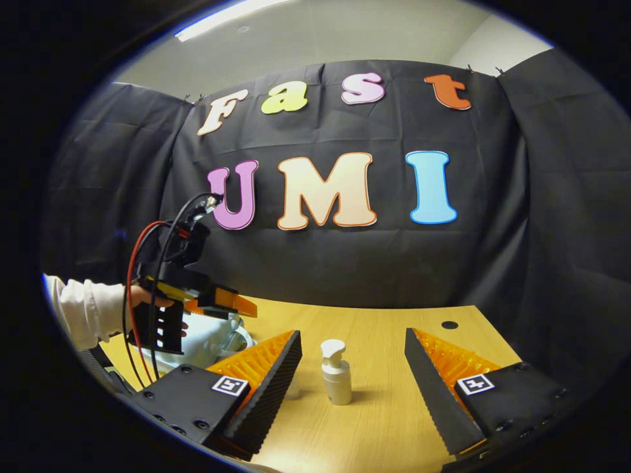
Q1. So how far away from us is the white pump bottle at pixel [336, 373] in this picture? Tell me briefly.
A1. I'd estimate 26.4 cm.

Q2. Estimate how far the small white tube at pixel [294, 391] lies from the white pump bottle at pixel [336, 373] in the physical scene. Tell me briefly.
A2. roughly 17.6 cm

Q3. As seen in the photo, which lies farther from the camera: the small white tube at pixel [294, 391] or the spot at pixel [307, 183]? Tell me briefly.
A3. The spot at pixel [307, 183] is the farther one.

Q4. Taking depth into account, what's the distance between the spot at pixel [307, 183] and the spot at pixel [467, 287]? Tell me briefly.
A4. It comes to 77.1 cm.

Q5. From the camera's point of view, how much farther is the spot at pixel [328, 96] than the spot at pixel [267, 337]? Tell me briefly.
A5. by 24.8 cm

